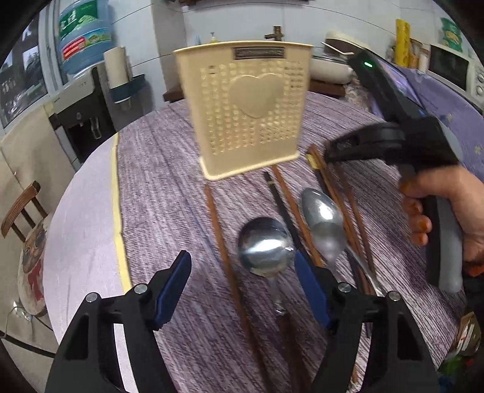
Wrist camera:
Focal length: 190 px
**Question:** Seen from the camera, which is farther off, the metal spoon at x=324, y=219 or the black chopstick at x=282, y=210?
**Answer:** the black chopstick

